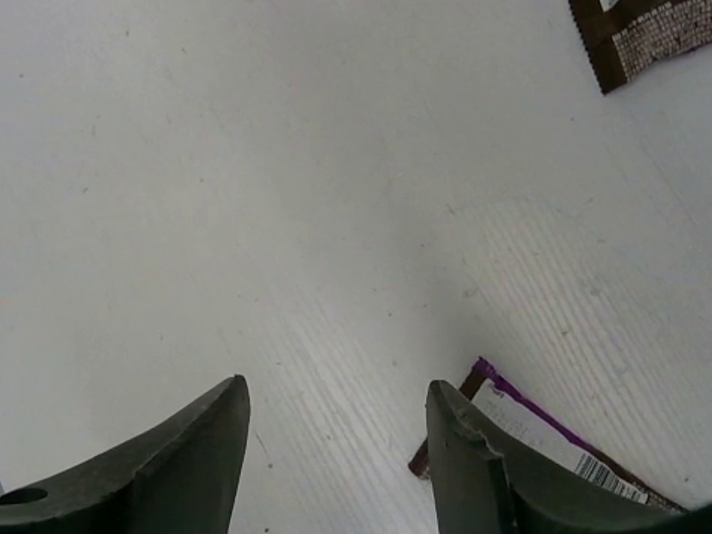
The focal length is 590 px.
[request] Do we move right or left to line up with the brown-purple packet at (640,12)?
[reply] right
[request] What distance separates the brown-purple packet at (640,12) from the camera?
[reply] 24.7 cm
